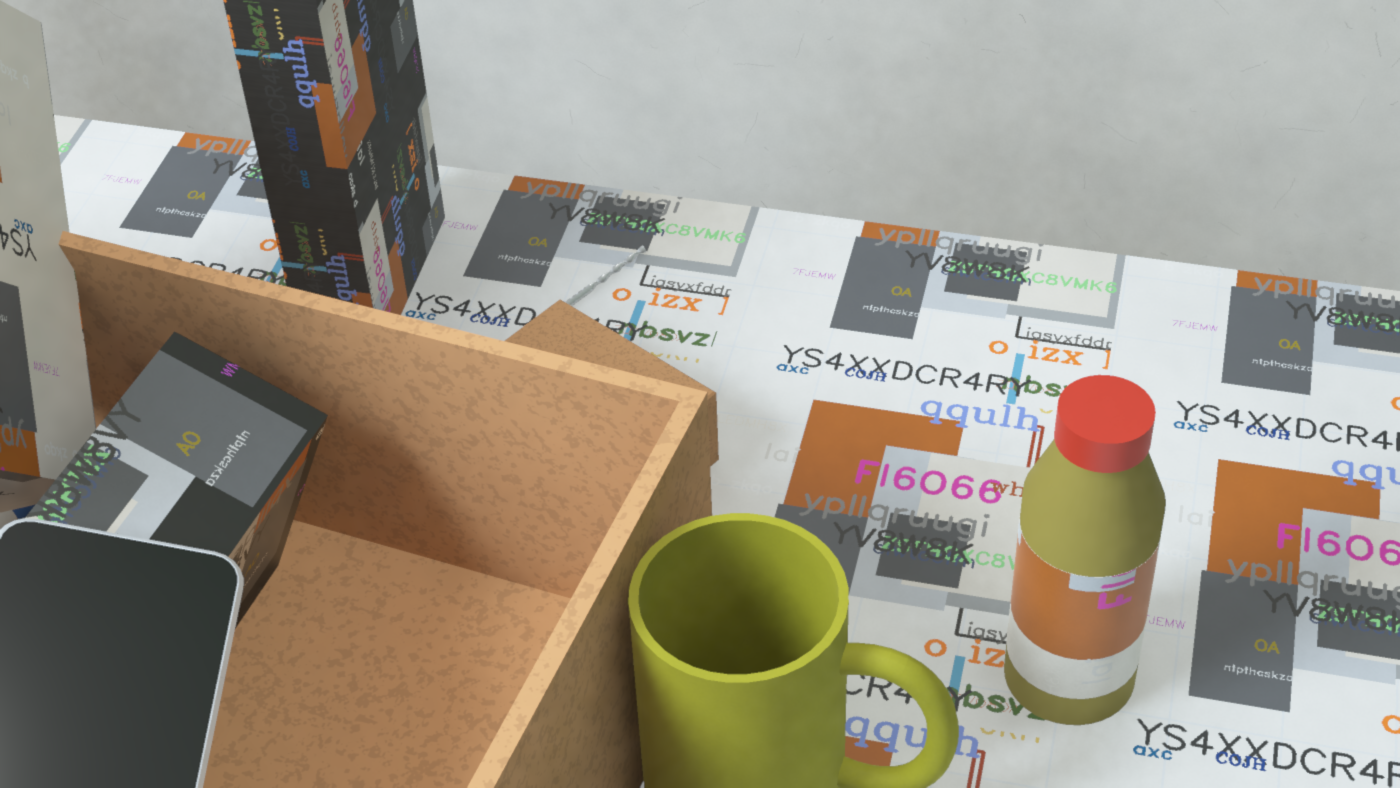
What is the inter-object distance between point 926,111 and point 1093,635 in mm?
560

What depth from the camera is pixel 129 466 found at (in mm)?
701

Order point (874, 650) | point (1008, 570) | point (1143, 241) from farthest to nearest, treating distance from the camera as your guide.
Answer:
point (1143, 241) → point (1008, 570) → point (874, 650)

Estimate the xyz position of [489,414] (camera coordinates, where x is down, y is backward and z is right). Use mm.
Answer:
(7, -741, -71)

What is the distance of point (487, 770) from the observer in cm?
60.1

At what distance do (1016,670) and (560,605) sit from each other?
165 millimetres

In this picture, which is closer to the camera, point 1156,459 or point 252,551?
point 252,551

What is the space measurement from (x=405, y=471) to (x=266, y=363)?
0.062m

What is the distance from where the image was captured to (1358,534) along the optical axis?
809mm

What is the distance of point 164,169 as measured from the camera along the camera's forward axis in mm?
985

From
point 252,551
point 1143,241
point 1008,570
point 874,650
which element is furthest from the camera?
point 1143,241

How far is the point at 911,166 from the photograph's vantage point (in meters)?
1.255

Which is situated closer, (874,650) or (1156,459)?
(874,650)

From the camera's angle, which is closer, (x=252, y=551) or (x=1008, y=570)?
(x=252, y=551)

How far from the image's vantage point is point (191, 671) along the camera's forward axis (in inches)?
25.67

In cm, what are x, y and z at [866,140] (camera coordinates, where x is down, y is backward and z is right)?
(-14.4, -124.9, 9.5)

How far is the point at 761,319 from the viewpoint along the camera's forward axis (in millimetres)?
902

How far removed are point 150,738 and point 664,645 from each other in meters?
0.165

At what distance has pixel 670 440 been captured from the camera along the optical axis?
68.8 cm

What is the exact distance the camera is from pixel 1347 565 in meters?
0.799

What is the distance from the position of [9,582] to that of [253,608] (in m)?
0.153

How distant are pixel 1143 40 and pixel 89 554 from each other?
0.690 m

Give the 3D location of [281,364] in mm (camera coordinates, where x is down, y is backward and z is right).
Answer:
(-10, -764, -146)
